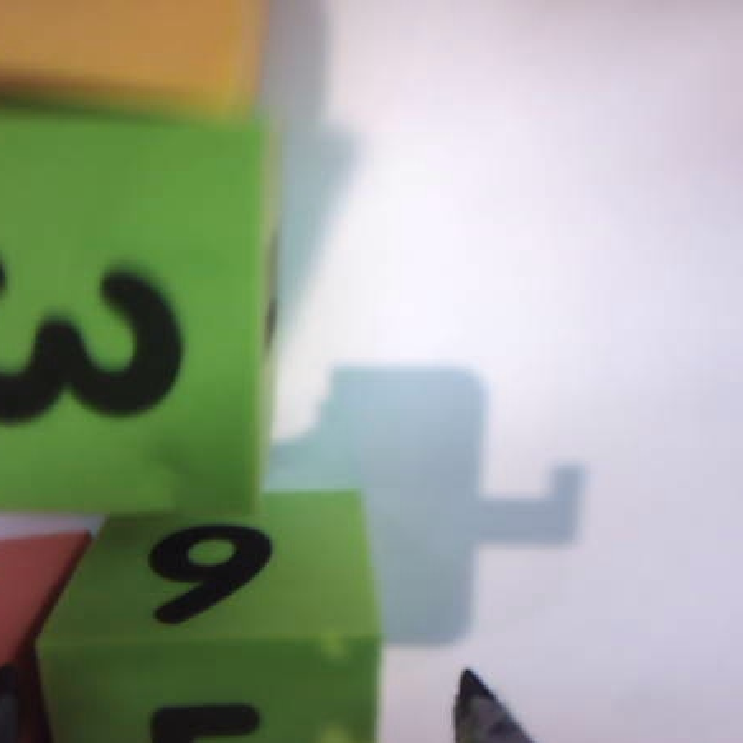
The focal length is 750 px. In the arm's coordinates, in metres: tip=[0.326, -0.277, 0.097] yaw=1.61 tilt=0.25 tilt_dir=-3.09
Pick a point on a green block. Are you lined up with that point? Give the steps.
Green block: pixel (208, 646)
Spot straight below the gripper: (250, 607)
Error right in the picture ≈ -0.005 m
Error up in the picture ≈ -0.004 m
Picture right, in the arm's axes = (cos(yaw), sin(yaw)) = (cos(1.61), sin(1.61)) = (-0.039, 0.999)
Picture up, in the arm's axes = (-sin(yaw), cos(yaw)) = (-0.999, -0.039)
Move = error right × picture right + error up × picture up = -0.005 × (-0.039, 0.999) + (-0.004) × (-0.999, -0.039) = (0.004, -0.005) m
New position = tip + move = (0.326, -0.277) + (0.004, -0.005) = (0.330, -0.282) m
Length of the move = √(0.004² + (-0.005)²) = 0.006 m
Lined up (within 0.02 m)? 0.006 < 0.02, so yes
